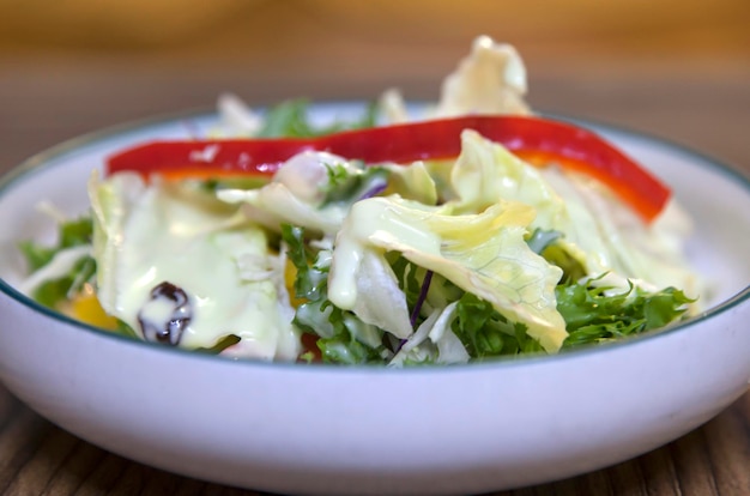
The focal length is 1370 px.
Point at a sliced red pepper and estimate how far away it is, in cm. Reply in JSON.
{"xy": [409, 149], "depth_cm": 28.8}
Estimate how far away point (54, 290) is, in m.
0.307
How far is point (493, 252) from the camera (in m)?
0.258
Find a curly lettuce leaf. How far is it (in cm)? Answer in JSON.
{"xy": [451, 256], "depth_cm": 25.9}
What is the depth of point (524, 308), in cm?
24.5
